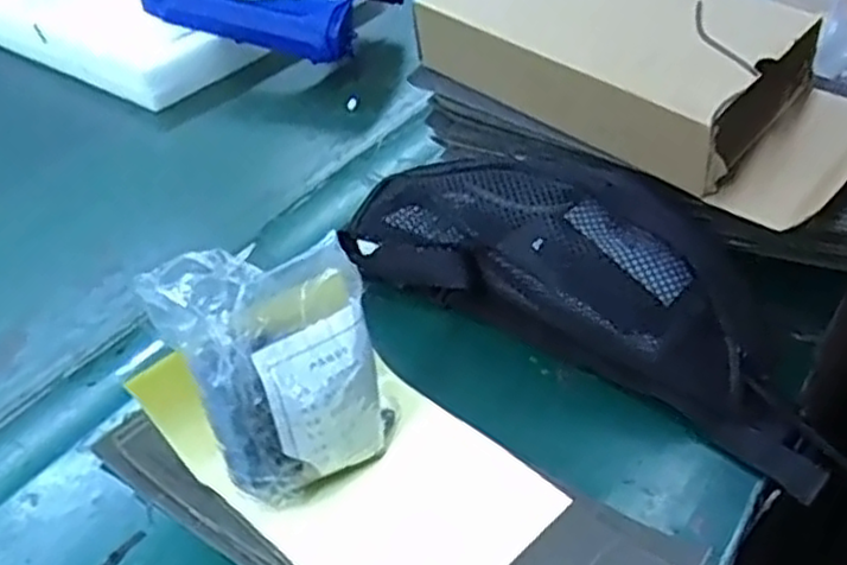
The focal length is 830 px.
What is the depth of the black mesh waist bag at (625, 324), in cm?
50.9
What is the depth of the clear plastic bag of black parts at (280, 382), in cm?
42.7
